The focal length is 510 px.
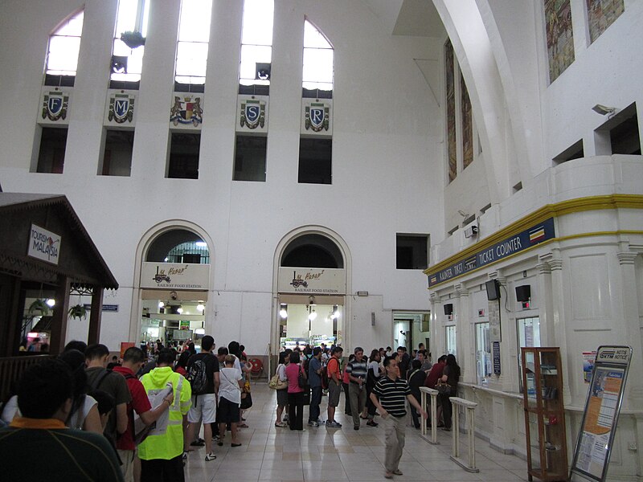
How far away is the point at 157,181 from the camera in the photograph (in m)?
20.2

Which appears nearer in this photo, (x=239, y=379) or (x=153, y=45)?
(x=239, y=379)

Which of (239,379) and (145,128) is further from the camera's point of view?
(145,128)

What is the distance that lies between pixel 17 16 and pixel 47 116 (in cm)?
463

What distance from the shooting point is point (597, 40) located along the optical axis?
10086 mm

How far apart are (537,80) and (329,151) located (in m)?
12.5

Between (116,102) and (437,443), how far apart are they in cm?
1824

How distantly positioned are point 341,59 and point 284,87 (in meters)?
2.75

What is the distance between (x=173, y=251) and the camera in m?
22.1

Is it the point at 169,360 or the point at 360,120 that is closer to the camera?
the point at 169,360

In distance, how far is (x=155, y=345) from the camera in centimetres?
1870

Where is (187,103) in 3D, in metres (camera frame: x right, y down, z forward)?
(-5.50, -5.66, 20.92)

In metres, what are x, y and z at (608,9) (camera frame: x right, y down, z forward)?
(5.54, -4.48, 9.84)

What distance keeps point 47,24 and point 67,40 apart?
38.6 inches

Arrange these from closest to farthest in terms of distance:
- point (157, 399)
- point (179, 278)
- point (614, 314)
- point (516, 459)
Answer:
point (157, 399), point (614, 314), point (516, 459), point (179, 278)

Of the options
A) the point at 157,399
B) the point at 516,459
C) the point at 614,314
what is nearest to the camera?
the point at 157,399

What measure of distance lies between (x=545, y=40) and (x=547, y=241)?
24.3ft

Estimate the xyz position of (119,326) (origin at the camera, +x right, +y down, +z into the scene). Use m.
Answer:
(-7.55, 3.20, 19.03)

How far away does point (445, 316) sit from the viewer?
39.5ft

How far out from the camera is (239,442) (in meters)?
8.52

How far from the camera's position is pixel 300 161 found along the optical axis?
81.6 ft

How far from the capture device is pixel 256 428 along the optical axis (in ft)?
32.8

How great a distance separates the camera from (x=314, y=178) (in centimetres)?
2480
